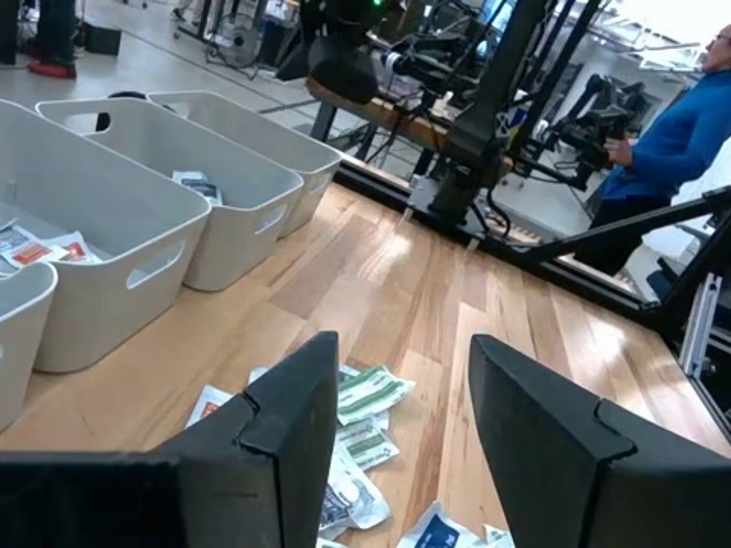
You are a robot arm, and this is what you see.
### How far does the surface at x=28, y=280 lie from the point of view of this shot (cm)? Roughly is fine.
23 cm

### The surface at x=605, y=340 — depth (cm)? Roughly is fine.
65 cm

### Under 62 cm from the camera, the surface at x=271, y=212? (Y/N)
Y

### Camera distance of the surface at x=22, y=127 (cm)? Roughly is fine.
37 cm

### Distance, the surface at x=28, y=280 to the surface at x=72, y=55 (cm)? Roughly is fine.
363 cm

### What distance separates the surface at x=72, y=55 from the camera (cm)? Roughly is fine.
311 cm

